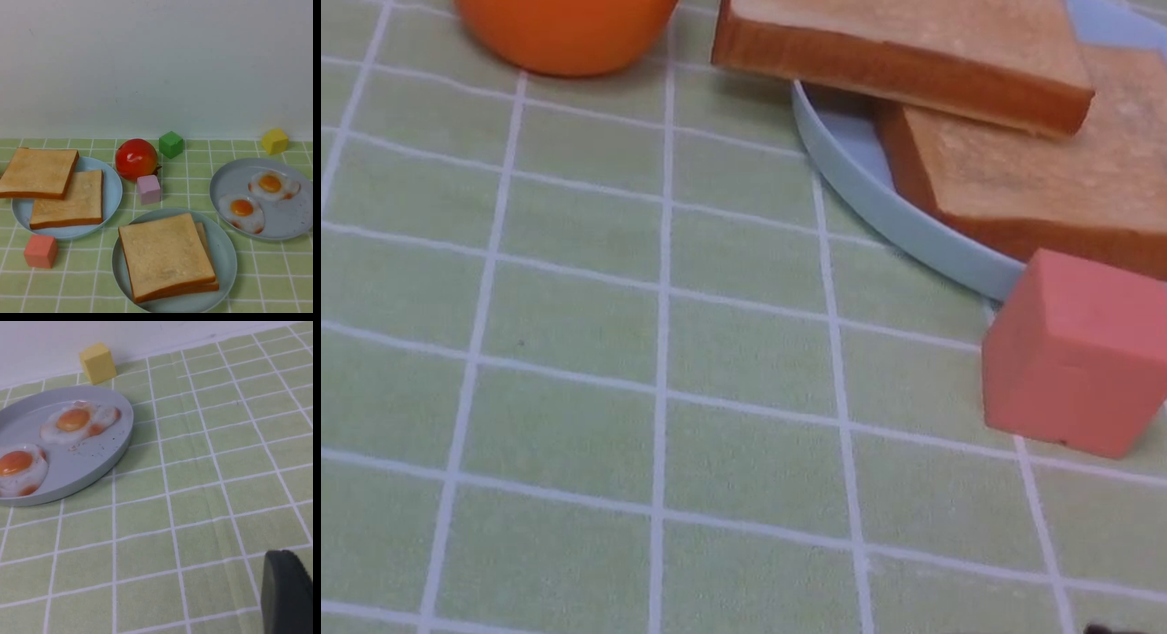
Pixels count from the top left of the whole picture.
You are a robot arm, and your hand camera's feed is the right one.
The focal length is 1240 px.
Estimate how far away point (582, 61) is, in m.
0.39
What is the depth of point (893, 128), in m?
0.40
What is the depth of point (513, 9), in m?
0.38
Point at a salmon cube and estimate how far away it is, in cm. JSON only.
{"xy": [1078, 348], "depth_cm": 30.3}
